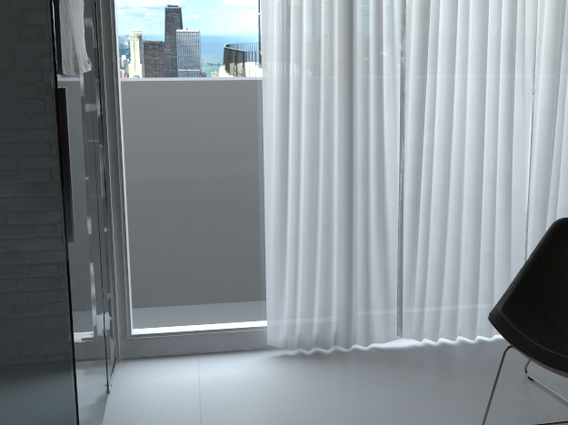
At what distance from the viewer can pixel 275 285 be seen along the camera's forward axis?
3.59 m

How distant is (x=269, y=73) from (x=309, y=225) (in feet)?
2.25

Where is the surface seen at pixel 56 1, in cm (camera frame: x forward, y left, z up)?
(224, 62, 58)

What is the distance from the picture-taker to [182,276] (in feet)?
12.0

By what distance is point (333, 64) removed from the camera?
3412mm

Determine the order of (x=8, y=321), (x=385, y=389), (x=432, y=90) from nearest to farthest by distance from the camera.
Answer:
(x=8, y=321) → (x=385, y=389) → (x=432, y=90)

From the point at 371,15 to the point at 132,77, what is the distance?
1.05 meters

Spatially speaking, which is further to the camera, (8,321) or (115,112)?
(115,112)

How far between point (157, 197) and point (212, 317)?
61 centimetres

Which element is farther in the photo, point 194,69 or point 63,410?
point 194,69

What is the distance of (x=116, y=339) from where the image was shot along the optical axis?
3.60 metres

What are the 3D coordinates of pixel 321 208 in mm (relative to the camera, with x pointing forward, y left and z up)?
(3560, -166, 19)

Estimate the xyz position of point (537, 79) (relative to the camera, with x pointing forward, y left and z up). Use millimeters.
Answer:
(3525, -1137, 598)

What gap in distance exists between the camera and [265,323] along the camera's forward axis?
3734mm

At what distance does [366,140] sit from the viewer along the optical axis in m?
3.48

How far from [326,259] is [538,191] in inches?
40.9

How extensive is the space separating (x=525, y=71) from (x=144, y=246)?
1871 millimetres

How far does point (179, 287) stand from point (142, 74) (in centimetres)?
96

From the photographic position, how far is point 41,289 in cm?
232

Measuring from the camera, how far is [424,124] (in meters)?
3.55

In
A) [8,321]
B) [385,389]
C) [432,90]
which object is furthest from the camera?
[432,90]

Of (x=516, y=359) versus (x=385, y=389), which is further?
(x=516, y=359)

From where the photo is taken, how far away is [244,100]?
3524mm
